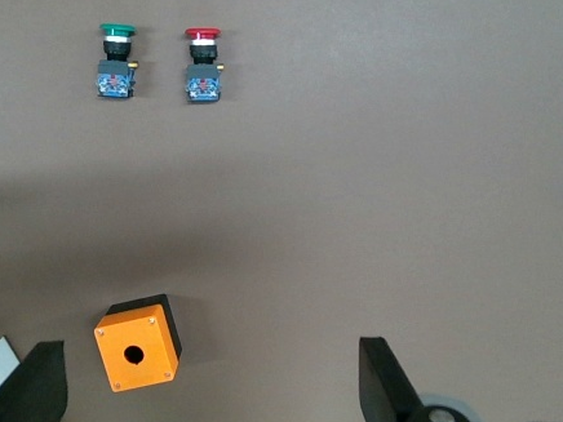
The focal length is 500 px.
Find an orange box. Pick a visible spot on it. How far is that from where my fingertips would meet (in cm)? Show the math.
Where the fingertips would meet: at (212, 347), depth ≈ 16.4 cm
Orange box: at (137, 341), depth ≈ 54.6 cm
Ahead = object depth - fingertip depth = 54.6 - 16.4 = 38.2 cm
Right of the fingertips ≈ -10.8 cm
Down from the fingertips ≈ 13.3 cm
Straight-line distance = √(ahead² + right² + down²) = √(38.2² + (-10.8)² + 13.3²) = 41.9 cm
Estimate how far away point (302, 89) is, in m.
0.56
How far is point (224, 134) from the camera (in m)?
0.57
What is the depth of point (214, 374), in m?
0.62
